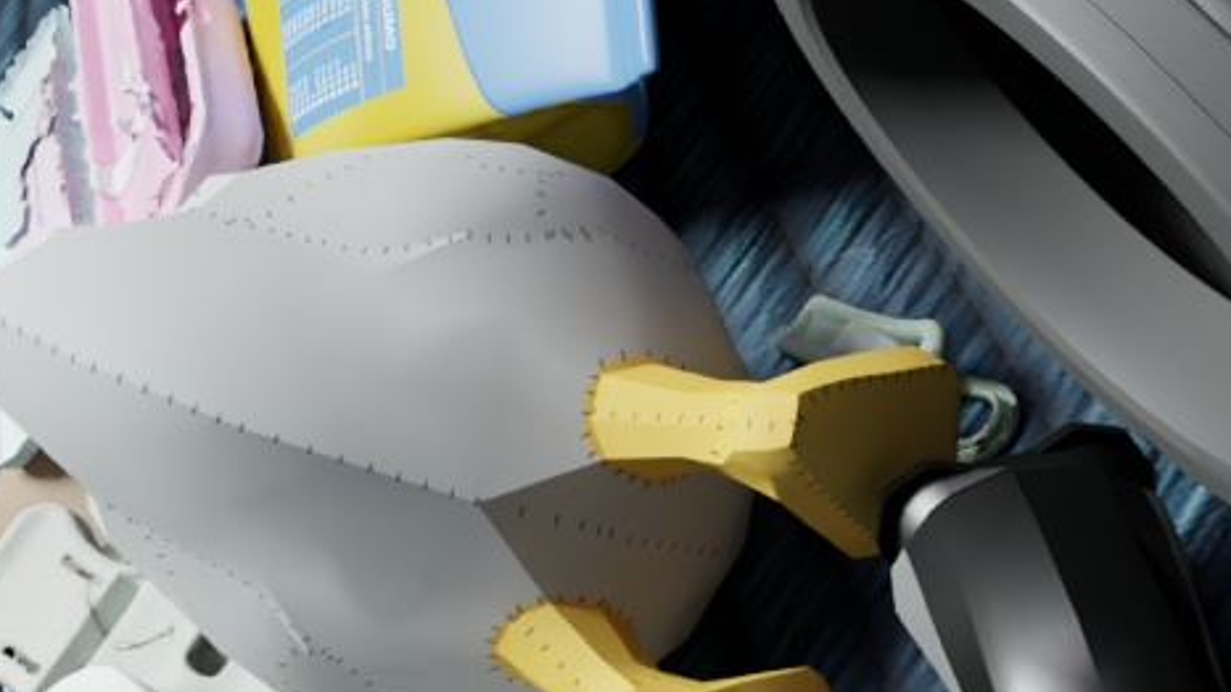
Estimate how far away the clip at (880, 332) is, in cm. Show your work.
Edge pixels: (801, 307), (1019, 435)
True span ≈ 6.1 cm
Span in the image = sqrt((1019 - 801)^2 + (435 - 307)^2) = 253 px
Focal length ≈ 2420 px
Depth = focal length * true span / span in the image = 2420 * 6.1 / 253 = 58.3 cm
